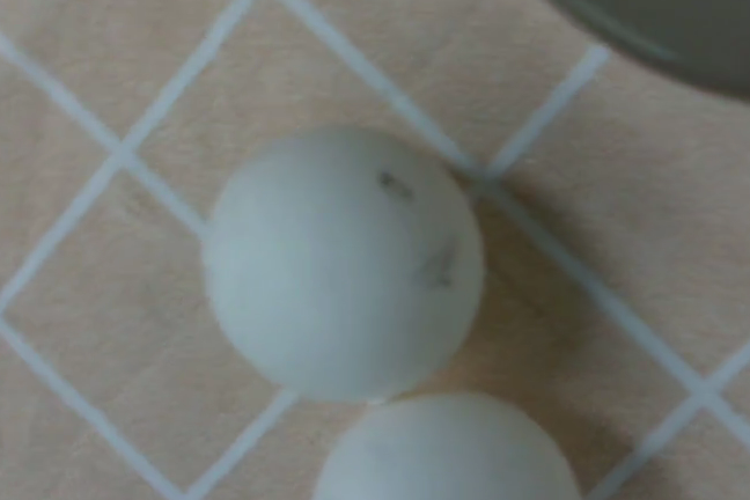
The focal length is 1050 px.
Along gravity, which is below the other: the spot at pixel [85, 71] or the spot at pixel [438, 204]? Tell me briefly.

The spot at pixel [85, 71] is lower.

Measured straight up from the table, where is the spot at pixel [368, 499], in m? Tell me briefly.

Its height is 0.032 meters.

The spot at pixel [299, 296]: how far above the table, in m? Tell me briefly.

Its height is 0.035 meters.

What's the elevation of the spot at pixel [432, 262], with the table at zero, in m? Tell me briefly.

Its height is 0.032 meters.

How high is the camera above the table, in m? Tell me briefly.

The camera is at 0.158 meters.

